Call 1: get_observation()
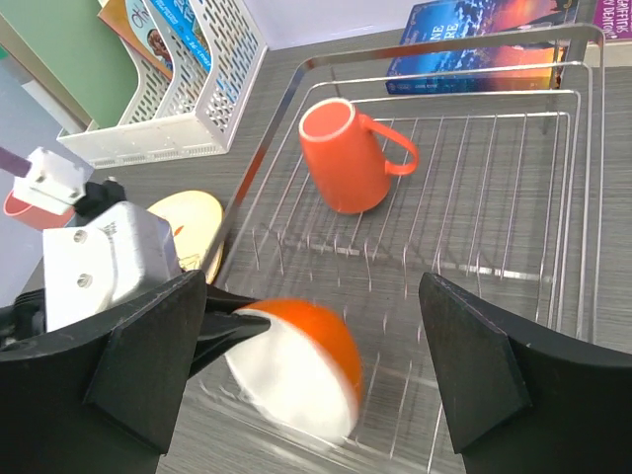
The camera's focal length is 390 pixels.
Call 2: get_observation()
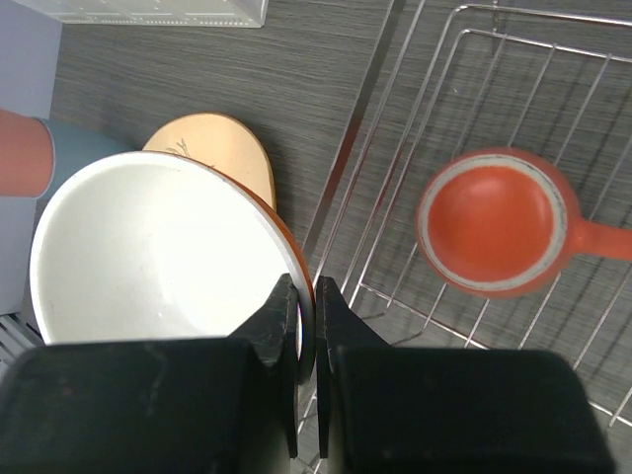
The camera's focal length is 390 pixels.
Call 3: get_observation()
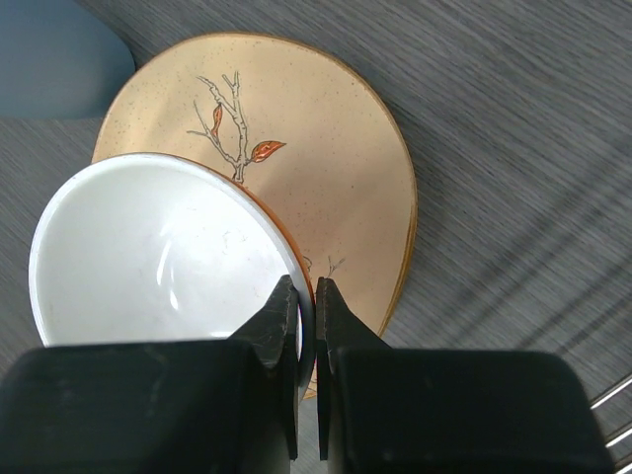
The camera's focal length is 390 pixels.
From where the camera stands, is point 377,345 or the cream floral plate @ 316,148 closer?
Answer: point 377,345
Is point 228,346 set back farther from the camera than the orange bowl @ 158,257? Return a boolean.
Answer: False
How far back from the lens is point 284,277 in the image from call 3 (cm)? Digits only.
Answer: 13
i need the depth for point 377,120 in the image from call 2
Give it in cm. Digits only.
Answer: 31
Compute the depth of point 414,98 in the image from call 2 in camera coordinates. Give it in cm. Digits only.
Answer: 30
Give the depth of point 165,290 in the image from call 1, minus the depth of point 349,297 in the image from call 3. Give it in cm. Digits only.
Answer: -9
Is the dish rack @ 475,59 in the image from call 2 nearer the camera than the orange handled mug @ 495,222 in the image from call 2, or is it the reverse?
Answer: orange handled mug
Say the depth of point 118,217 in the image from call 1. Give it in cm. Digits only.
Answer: 15
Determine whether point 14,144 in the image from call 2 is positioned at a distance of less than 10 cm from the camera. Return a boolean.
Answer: False
